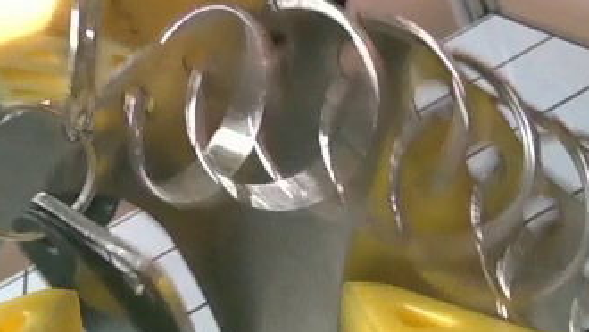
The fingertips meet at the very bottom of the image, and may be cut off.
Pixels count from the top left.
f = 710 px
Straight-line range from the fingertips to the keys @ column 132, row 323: 1.1 cm.
